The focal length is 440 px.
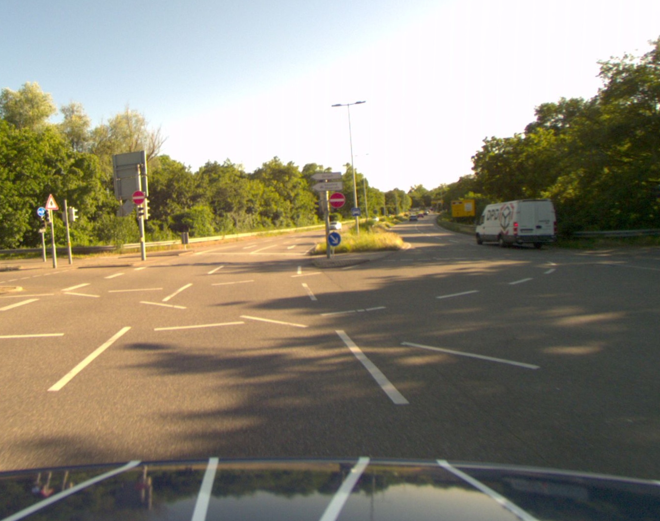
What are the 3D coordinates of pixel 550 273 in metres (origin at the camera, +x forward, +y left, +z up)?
(14.84, -5.88, -0.32)

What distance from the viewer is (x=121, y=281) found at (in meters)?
13.8

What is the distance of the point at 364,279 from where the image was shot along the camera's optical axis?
14.1 metres

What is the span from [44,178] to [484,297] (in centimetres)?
3678

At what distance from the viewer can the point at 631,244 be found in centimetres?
2663

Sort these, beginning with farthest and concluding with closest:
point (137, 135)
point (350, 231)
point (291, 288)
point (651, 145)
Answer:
point (137, 135), point (350, 231), point (651, 145), point (291, 288)

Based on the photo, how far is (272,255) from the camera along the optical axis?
967 inches

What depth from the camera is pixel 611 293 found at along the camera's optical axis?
11354 millimetres

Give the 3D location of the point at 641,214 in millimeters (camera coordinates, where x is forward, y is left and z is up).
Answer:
(28361, -15426, 2548)

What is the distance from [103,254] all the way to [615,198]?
3137 centimetres

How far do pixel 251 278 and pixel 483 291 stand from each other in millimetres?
6723

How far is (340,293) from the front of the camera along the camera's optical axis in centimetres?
1161

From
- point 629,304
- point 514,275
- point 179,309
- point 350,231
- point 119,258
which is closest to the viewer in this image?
point 179,309

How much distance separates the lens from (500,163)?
44.1m

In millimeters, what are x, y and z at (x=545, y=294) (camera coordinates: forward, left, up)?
(11091, -4295, -676)

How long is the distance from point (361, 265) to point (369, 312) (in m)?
9.21

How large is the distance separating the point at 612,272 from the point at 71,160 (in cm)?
4181

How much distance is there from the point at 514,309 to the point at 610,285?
13.8 ft

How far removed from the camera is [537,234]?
25.0 m

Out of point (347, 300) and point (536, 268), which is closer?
point (347, 300)

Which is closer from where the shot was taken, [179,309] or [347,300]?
[179,309]

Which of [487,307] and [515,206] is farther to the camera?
[515,206]

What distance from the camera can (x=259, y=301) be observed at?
34.2 ft
